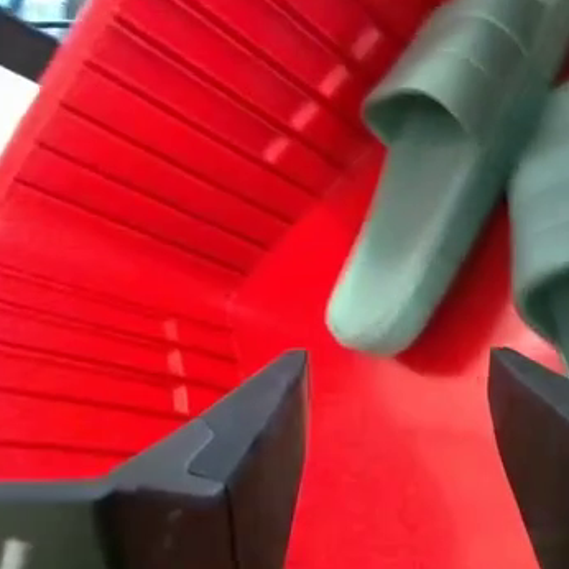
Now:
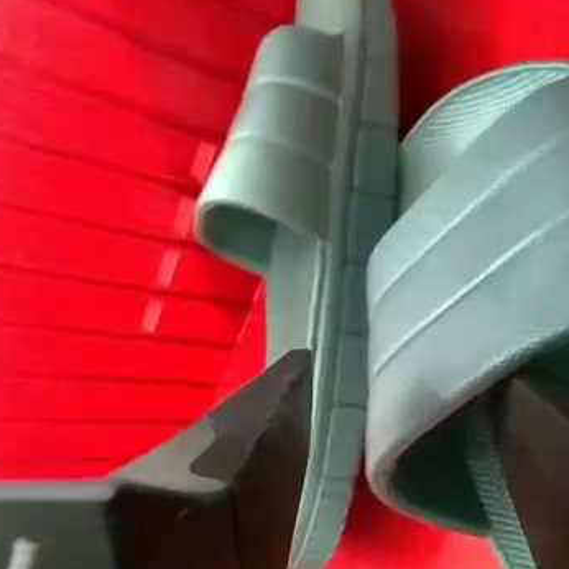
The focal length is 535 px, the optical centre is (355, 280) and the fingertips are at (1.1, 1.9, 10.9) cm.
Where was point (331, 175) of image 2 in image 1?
[502, 102]
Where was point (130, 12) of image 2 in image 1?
out of view
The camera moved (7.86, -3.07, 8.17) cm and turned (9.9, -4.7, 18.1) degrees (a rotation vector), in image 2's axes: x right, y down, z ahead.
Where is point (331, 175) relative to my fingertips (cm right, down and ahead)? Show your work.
Match in image 1: (502, 102)
Lens distortion: small
Without the rotation = (502, 102) rotated by (-9.9, 4.7, -18.1) degrees = (494, 154)
Disparity in x = 494 - 331 = 163 px
Pixels from centre = 494 - 355 = 139 px
Depth = (focal length * move right - pixels from centre * move ahead) / disparity = (535 * 7.86 - 139 * 8.17) / 163 = (4205.1 - 1135.63) / 163 = 3069.47 / 163 = 18.8 cm
Right of the camera = (x - centre x) * depth / focal length = (331 - 355) * 18.8 / 535 = -0.8 cm
Down from the camera = (y - centre y) * depth / focal length = (175 - 280) * 18.8 / 535 = -3.7 cm
From the fingertips = (right, down, depth) - fingertips = (-0.8, -3.7, 18.8) - (1.1, 1.9, 10.9) = (-1.9, -5.6, 7.9) cm
If I closed now, would that point be between the fingertips? no
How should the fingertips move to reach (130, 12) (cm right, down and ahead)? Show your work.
Match in image 1: out of view, so can't triangulate
Depth ~ 24.0 cm
Right of the camera ~ -10.2 cm
Down from the camera ~ -12.2 cm
From the fingertips = (right, down, depth) - fingertips = (-10.2, -12.2, 24.0) - (1.1, 1.9, 10.9) = (-11.3, -14.1, 13.1) cm
If I closed now, would that point be between the fingertips? no
